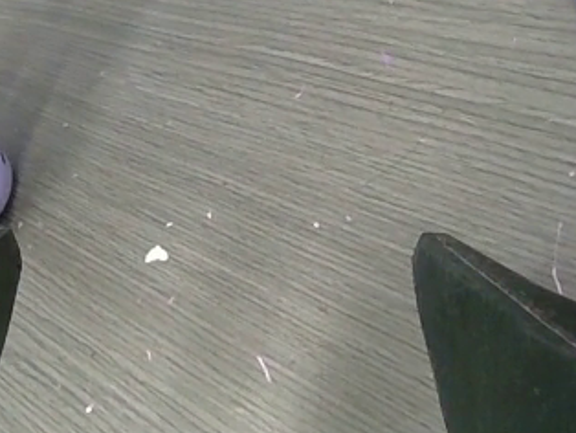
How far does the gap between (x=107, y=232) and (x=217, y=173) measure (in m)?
0.055

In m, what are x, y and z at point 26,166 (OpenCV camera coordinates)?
(-0.122, -0.023, 0.327)

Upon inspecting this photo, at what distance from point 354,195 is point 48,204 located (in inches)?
5.75

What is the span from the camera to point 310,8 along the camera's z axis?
27.3cm

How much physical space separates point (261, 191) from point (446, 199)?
67mm

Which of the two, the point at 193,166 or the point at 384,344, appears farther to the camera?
the point at 193,166

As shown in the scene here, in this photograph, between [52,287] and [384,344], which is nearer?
[384,344]

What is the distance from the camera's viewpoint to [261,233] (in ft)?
0.842

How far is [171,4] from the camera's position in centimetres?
31.1

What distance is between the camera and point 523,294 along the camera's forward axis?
0.110m

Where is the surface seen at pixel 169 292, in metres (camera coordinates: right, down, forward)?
(-0.044, 0.028, 0.268)

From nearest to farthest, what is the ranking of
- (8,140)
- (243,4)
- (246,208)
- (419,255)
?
1. (419,255)
2. (246,208)
3. (243,4)
4. (8,140)

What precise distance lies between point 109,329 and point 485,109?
159mm

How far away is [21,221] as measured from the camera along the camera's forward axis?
31.8cm

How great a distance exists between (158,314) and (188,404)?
0.035 metres

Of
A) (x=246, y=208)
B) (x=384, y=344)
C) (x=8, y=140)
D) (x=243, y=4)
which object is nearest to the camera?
(x=384, y=344)

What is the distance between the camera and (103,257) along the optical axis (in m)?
0.289

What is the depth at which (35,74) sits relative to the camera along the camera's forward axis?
34.4 cm

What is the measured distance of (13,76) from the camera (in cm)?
35.1

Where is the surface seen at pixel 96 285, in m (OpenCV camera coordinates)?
(-0.077, 0.027, 0.286)

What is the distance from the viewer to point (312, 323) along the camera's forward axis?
238 millimetres

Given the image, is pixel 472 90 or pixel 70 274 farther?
pixel 70 274

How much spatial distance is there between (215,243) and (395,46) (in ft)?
0.311
